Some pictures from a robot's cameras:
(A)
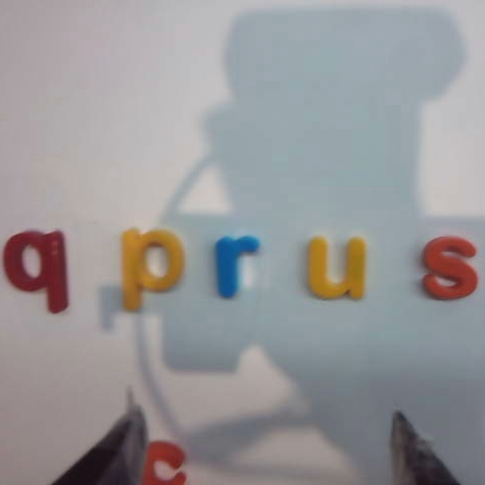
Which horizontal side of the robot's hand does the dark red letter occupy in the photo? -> right
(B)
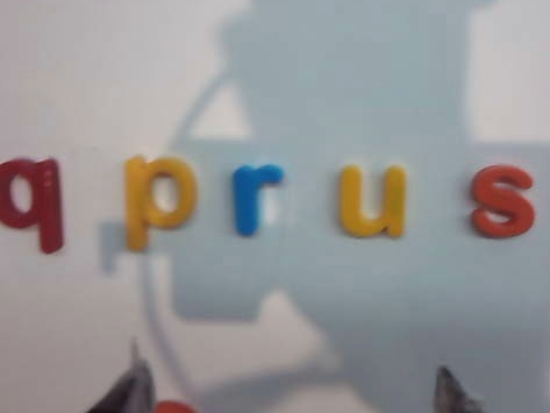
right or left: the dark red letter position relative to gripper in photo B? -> right
